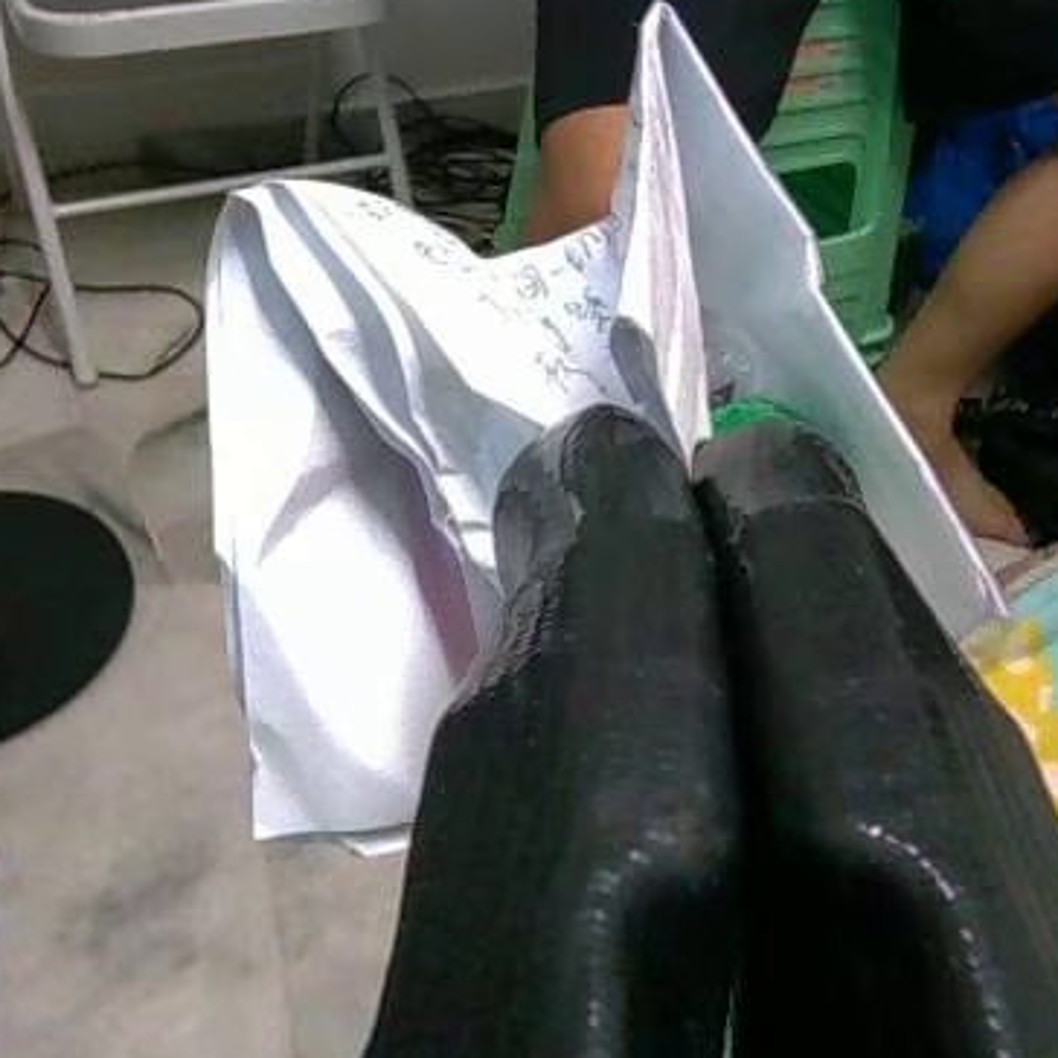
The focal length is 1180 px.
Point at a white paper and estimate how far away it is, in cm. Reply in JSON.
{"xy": [390, 364], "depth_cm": 11.9}
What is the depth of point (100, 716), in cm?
94.2
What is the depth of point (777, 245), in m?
0.13
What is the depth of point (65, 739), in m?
0.92
